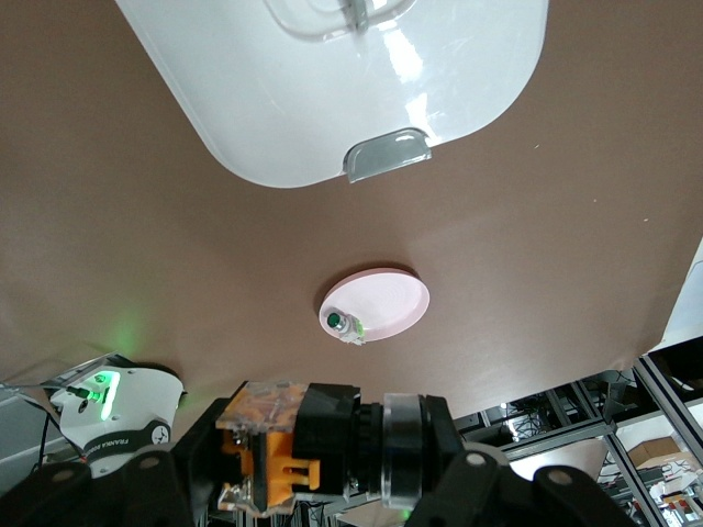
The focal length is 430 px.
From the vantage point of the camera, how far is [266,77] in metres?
0.256

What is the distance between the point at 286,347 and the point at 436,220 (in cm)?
35.9

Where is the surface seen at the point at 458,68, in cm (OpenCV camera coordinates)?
(6.7, -12.9, 27.3)

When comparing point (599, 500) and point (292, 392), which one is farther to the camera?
point (292, 392)

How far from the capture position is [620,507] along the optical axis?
94 mm

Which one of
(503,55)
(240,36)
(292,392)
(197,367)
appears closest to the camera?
(292,392)

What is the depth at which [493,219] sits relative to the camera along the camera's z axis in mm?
610

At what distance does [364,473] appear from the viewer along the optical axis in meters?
0.130

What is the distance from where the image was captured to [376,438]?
131mm

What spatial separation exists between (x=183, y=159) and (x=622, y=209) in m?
0.623

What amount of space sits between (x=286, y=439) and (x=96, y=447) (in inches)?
27.13

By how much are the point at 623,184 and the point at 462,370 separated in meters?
0.521

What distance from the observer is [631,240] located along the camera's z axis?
71.1cm

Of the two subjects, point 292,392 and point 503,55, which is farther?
point 503,55

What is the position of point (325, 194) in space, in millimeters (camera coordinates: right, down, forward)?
(-36, -90, 524)

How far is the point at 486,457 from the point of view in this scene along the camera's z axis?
11.2 centimetres

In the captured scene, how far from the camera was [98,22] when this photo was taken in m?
0.350

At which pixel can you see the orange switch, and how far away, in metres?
[288, 455], 0.125 metres
